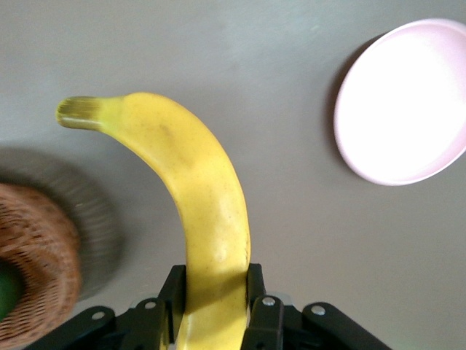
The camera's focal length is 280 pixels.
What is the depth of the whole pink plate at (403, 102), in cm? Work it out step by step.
True span ≈ 19.5 cm
Edges: (399, 27), (399, 185)
Span in the image = 185 - 27 = 158 px
Depth = focal length · true span / span in the image = 280 · 19.5 / 158 = 34.6 cm
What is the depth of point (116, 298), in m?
0.427
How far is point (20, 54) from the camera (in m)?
0.312
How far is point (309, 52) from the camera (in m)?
0.335
